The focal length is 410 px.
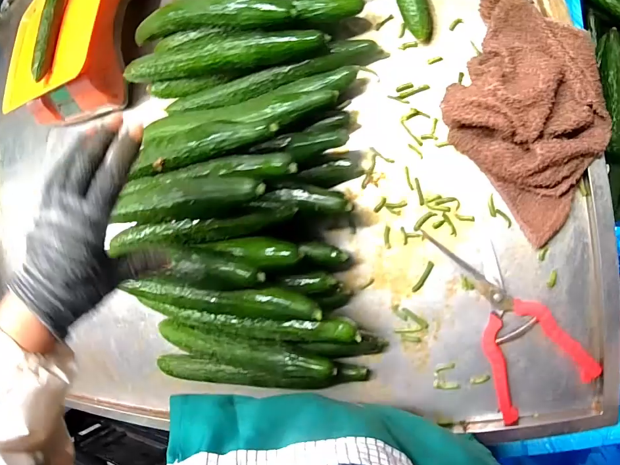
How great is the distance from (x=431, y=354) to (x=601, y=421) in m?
0.199

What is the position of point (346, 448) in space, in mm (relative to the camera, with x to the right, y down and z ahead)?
(17, 117, 198)

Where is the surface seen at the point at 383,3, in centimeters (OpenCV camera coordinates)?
(7.2, -25.3, 38.9)

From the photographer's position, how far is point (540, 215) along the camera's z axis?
1.057 ft

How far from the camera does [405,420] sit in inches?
10.56

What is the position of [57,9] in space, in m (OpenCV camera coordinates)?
(-0.392, -0.330, 0.449)

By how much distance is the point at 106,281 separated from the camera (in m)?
0.256

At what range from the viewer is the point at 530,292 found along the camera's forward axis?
0.338 m

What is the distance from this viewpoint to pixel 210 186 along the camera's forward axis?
1.042ft

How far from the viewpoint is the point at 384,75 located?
0.393 meters

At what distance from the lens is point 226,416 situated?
23.8 cm

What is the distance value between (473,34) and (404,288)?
272 mm

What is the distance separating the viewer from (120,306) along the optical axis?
1.860ft

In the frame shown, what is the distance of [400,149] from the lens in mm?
388
